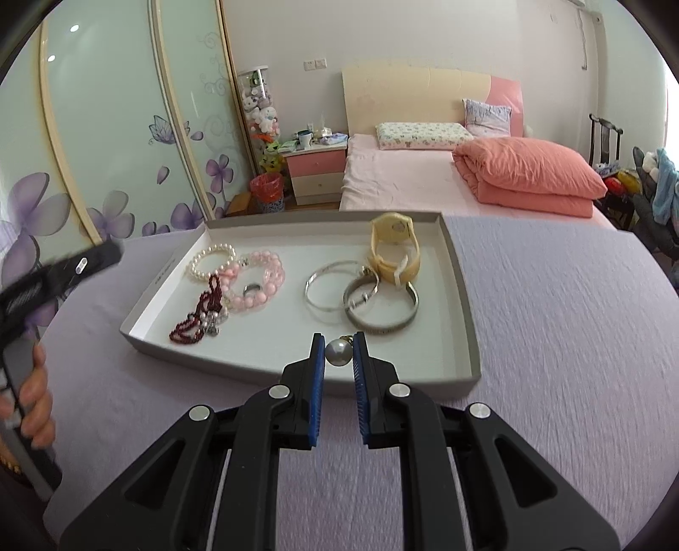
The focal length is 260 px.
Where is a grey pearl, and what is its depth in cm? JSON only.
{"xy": [338, 351], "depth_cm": 11.8}
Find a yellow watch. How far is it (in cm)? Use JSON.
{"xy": [394, 228], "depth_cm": 27.6}
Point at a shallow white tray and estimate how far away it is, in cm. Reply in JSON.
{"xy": [435, 354], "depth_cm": 18.7}
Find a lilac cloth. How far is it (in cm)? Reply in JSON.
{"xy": [543, 370], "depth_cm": 15.6}
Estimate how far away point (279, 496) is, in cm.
12.1
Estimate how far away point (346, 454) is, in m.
0.142
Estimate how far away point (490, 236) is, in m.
0.292
